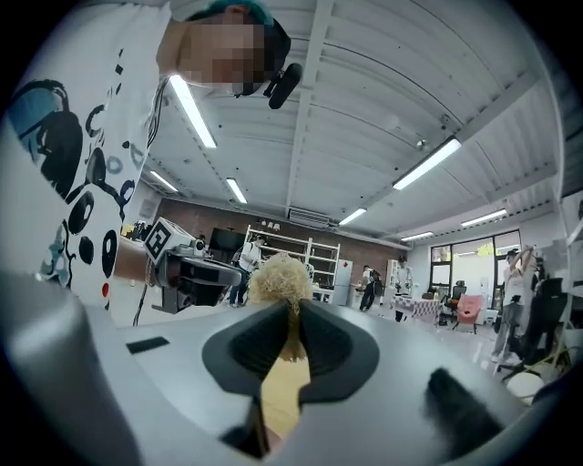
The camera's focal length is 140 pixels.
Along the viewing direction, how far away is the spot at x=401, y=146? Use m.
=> 1.50 m.
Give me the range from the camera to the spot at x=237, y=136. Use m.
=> 1.95 m.
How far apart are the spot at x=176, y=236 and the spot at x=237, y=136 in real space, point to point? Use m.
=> 2.54 m.
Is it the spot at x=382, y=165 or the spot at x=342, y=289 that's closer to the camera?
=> The spot at x=382, y=165.
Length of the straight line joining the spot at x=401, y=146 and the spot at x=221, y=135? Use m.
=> 2.89 m.
